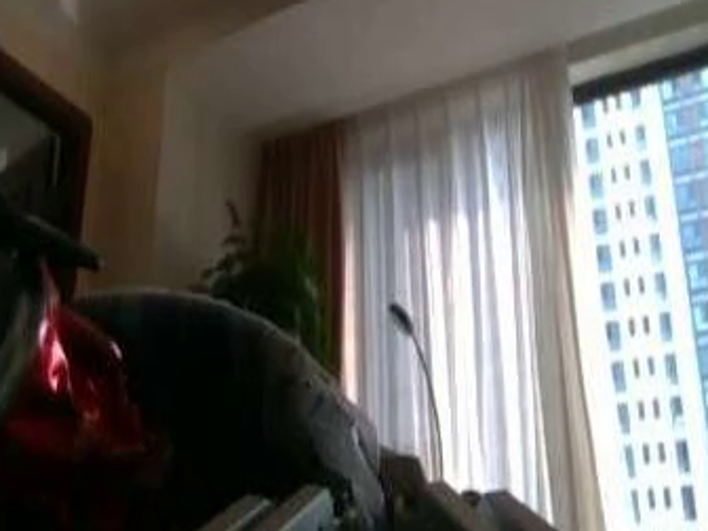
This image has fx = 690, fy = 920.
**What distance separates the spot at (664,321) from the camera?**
Approximately 10.2 ft.

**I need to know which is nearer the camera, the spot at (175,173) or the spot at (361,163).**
The spot at (175,173).

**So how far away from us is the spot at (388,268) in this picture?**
Approximately 11.8 ft.

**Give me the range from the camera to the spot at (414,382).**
Approximately 11.0 ft.

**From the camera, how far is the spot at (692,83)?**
Approximately 11.0 ft.

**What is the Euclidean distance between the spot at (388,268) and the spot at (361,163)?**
Approximately 1.7 ft.

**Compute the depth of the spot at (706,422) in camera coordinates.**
Approximately 9.7 ft.

